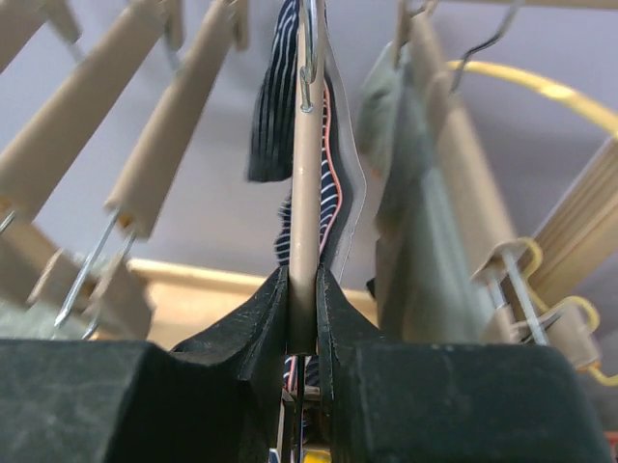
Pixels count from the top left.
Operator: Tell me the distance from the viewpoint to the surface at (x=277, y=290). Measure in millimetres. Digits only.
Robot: 117
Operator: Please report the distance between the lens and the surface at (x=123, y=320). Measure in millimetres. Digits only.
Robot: 158
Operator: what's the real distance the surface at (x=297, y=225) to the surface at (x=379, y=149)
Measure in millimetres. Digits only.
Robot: 253
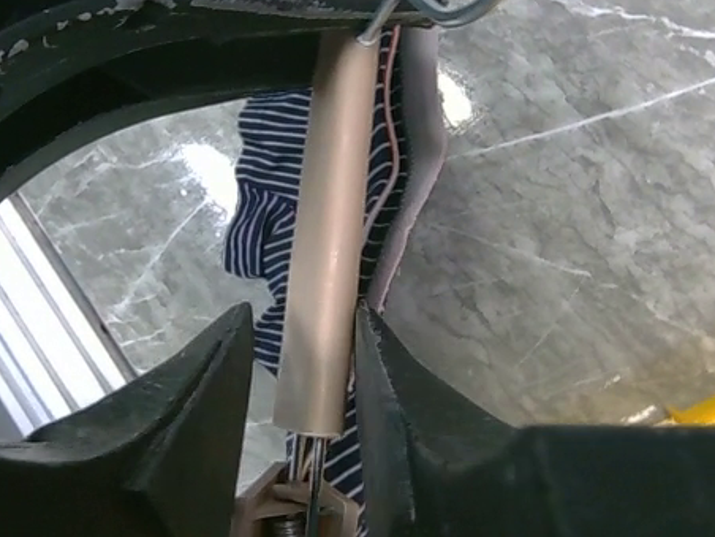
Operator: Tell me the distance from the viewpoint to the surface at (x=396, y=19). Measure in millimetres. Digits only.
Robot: 150
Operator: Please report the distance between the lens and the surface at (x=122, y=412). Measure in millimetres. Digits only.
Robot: 83
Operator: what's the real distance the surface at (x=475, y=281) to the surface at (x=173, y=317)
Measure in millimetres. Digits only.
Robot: 194
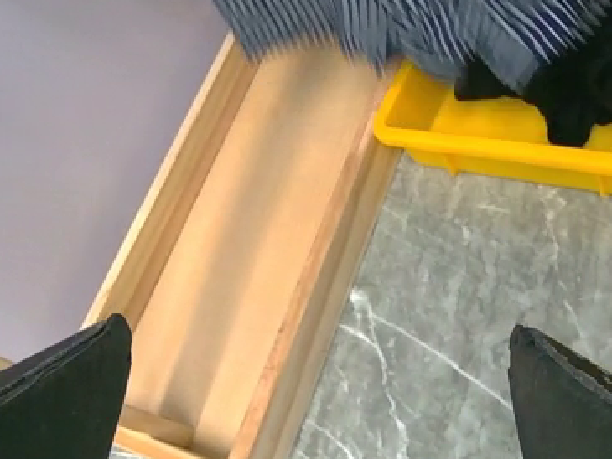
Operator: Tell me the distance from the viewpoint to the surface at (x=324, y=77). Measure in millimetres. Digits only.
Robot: 696
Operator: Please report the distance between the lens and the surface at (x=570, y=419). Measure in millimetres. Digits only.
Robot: 104
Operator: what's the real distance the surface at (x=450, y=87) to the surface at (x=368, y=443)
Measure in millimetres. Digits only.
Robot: 321
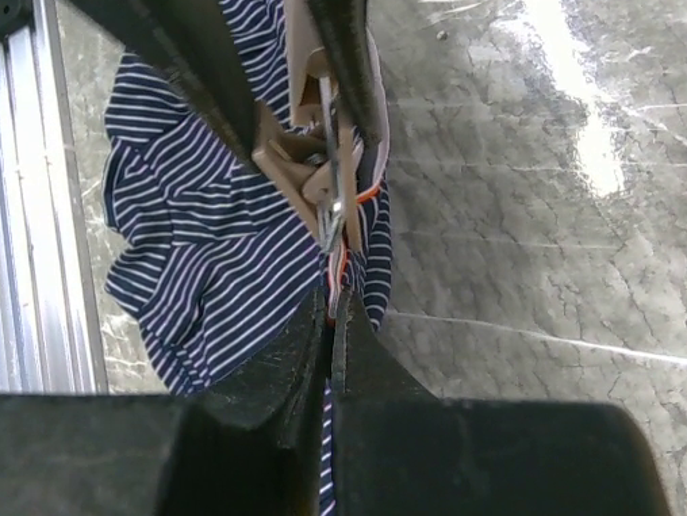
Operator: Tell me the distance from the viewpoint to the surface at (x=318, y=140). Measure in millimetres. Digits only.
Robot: 147
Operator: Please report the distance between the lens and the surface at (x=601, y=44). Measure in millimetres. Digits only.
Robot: 230
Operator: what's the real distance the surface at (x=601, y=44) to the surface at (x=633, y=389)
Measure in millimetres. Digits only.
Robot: 150
